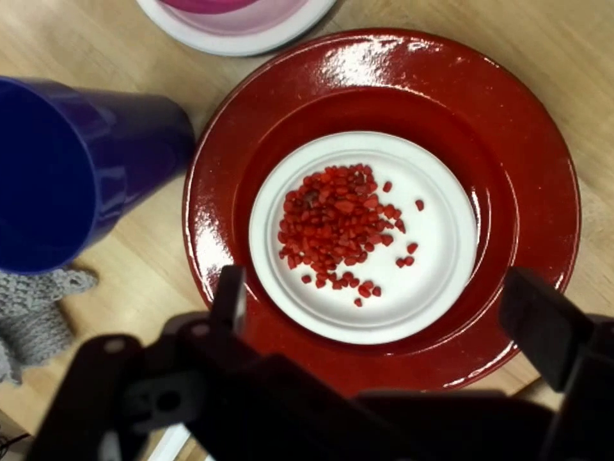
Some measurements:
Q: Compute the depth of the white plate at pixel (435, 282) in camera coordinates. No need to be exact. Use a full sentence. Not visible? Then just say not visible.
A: The distance from the camera to the white plate at pixel (435, 282) is 33 centimeters.
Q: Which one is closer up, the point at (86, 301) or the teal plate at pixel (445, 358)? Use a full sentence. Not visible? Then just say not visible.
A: not visible
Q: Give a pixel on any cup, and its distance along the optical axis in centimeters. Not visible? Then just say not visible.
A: (48, 173), 26 centimeters
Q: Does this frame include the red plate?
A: Yes.
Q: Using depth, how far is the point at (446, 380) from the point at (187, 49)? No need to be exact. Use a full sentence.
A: Measured in 3D, the distance from the point at (446, 380) to the point at (187, 49) is 30 centimeters.
